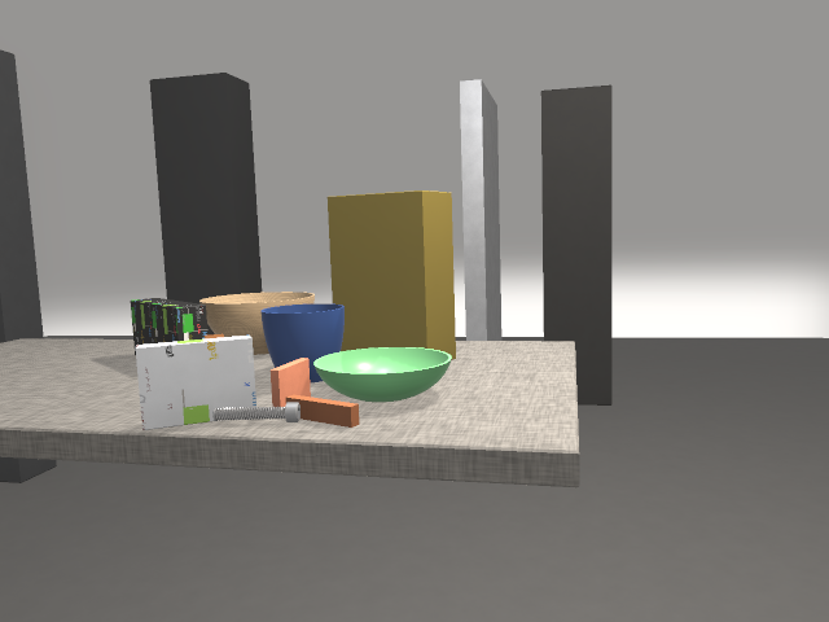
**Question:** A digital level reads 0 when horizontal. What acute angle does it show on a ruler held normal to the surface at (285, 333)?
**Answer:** 6 degrees

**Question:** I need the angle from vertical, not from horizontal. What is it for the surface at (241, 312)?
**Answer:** 13 degrees

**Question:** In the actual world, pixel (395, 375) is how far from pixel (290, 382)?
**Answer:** 0.108 meters

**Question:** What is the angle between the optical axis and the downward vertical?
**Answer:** 83 degrees

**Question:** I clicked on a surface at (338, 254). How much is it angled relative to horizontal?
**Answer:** 90 degrees

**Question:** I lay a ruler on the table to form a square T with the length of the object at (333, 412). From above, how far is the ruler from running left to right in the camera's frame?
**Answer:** 56 degrees

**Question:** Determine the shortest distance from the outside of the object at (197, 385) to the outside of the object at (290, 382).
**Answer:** 0.015 meters

